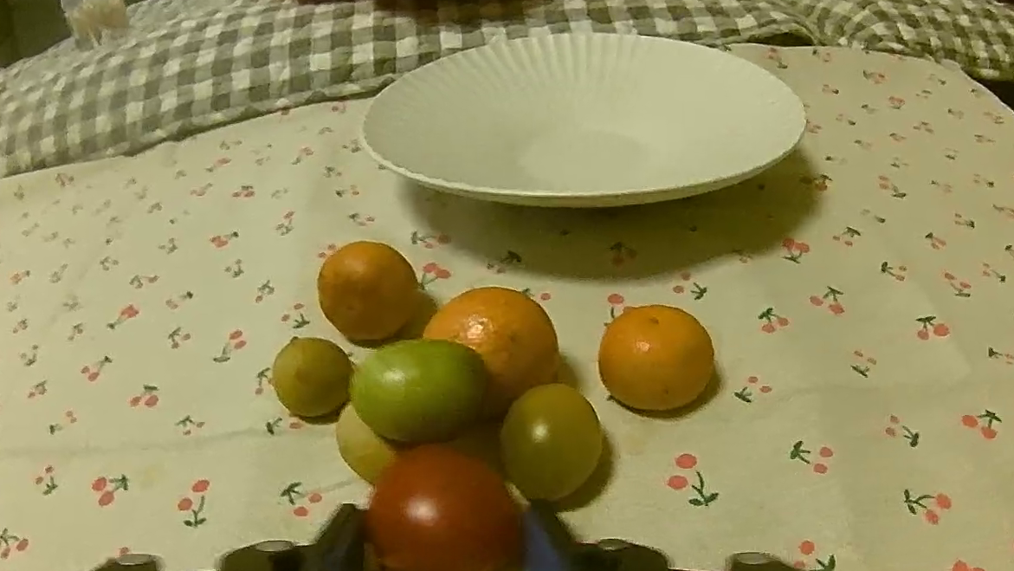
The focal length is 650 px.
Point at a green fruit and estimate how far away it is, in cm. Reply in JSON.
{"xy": [416, 391], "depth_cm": 16.5}
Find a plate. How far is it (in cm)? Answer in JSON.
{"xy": [565, 117], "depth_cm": 33.7}
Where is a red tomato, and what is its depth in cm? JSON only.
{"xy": [445, 528], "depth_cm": 14.8}
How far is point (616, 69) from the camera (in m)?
0.342
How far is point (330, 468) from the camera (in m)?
0.196
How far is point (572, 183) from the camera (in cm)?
29.2
